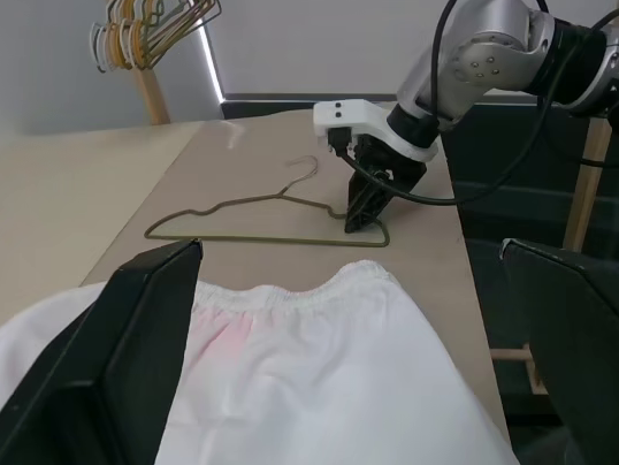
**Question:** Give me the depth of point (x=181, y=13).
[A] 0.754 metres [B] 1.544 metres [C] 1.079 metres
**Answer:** [A]

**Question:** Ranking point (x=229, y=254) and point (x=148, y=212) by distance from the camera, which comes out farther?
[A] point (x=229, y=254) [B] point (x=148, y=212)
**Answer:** [B]

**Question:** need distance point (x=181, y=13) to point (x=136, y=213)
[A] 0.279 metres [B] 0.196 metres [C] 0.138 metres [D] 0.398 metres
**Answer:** [D]

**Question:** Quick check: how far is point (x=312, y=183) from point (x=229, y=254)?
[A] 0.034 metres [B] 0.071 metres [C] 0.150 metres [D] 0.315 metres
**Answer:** [C]

